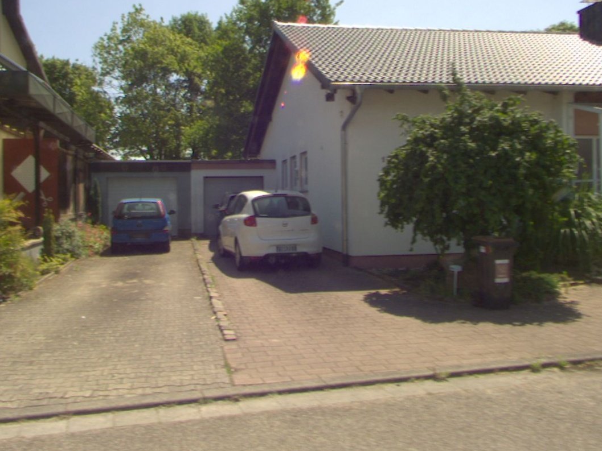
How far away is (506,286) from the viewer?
7.59m

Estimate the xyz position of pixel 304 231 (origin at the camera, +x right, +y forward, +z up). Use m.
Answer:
(0.05, 11.08, -0.10)

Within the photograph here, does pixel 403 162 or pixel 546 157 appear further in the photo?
pixel 403 162

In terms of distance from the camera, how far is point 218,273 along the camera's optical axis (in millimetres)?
11014

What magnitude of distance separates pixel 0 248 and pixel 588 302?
8525 mm

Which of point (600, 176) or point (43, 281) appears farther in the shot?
point (600, 176)

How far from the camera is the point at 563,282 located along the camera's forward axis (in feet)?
31.3

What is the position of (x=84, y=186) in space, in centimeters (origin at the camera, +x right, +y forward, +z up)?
(-693, 1728, 117)

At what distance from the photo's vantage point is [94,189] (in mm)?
18243

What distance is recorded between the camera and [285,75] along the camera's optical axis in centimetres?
1815

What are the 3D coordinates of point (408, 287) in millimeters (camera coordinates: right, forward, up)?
(1684, 9158, -941)

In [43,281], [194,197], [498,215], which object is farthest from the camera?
[194,197]

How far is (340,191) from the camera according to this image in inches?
490

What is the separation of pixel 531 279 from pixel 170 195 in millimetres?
13987

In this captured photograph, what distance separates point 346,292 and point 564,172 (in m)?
3.50

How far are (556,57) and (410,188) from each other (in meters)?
8.53

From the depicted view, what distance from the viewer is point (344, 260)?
40.5 feet

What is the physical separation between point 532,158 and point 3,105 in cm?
901

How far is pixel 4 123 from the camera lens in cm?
1356

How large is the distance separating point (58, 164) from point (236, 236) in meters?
5.89

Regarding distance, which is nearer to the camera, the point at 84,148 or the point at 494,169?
the point at 494,169

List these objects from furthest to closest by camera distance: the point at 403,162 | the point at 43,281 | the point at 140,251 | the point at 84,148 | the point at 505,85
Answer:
the point at 84,148 → the point at 140,251 → the point at 505,85 → the point at 43,281 → the point at 403,162

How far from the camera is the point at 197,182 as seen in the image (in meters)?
19.9
